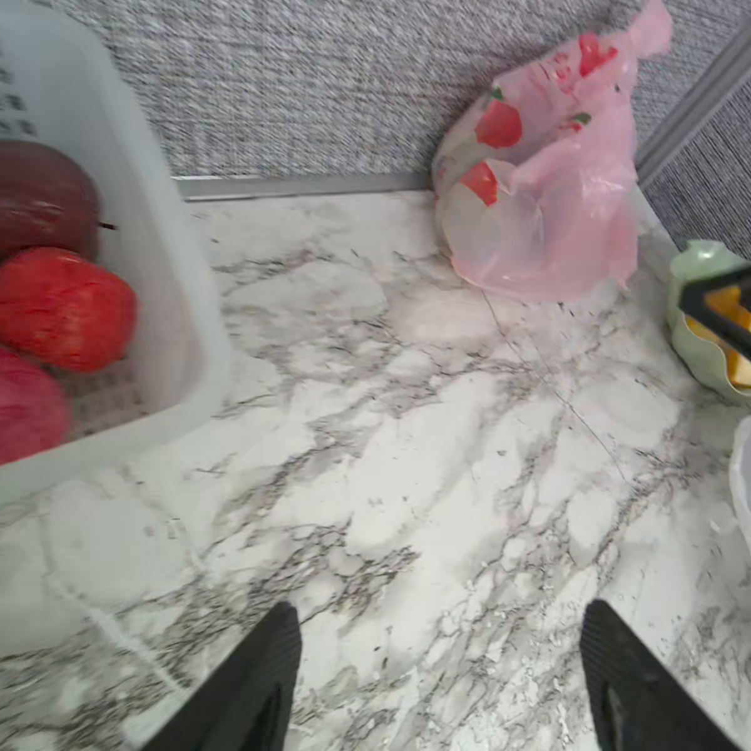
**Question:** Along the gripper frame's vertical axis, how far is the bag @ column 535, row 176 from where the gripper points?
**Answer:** Should be 2.9 inches up.

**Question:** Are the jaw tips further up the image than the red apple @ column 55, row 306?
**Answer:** No.

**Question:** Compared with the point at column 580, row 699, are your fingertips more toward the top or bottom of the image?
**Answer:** The fingertips are closer to the top edge than the point at column 580, row 699.

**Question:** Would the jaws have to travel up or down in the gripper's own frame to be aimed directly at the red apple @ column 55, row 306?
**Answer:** Shift up.

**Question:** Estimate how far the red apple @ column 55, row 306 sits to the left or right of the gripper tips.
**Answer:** I'd say 7.7 inches to the left.

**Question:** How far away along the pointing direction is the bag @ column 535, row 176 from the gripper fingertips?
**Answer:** About 13.1 inches along the axis.

